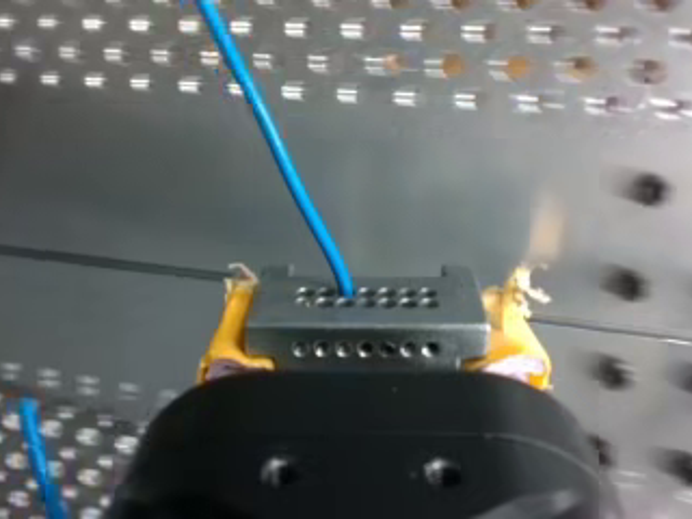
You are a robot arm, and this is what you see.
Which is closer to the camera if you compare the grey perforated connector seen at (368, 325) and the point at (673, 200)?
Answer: The closer one is the grey perforated connector seen at (368, 325).
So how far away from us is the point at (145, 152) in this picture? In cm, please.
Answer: Maybe 24.9 cm.
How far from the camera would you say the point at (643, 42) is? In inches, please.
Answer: Its depth is about 7.5 in.
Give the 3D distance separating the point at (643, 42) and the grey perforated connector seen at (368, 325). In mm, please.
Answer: It comes to 137 mm.
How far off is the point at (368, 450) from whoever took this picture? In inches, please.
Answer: About 3.0 in.
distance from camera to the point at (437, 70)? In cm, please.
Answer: 21.0 cm or so.
